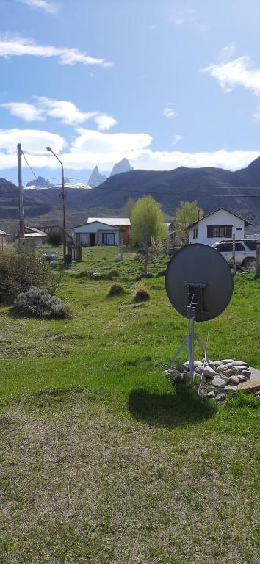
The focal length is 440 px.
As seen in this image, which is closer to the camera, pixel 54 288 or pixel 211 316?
pixel 211 316

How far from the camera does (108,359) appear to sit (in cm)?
796

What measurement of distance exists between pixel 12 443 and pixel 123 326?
268 inches

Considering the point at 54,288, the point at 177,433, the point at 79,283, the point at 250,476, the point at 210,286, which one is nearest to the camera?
the point at 250,476

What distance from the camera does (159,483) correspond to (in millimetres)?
3926

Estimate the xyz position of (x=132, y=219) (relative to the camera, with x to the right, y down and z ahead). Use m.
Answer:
(0.31, -7.64, 53.38)

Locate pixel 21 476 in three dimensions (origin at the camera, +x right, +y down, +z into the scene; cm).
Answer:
(-101, 181, 408)

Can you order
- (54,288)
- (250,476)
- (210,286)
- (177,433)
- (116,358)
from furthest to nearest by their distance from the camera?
(54,288)
(116,358)
(210,286)
(177,433)
(250,476)

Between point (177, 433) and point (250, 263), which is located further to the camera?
point (250, 263)

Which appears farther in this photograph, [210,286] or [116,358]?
[116,358]

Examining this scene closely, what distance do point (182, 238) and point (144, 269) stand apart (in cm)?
3113

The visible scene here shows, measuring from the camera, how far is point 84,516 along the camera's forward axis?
11.4ft

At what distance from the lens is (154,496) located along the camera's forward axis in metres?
3.73

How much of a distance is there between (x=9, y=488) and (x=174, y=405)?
2.41m

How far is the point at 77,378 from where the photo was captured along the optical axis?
274 inches

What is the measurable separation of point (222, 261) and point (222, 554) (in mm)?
4083

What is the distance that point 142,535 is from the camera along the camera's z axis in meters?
3.23

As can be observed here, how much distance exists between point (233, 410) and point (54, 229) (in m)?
58.6

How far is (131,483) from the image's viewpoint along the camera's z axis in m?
3.93

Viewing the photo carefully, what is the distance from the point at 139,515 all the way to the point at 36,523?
803 mm

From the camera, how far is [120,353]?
8391mm

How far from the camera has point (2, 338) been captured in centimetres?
1035

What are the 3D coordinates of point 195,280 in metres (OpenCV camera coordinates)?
(0.97, -0.03, 6.57)
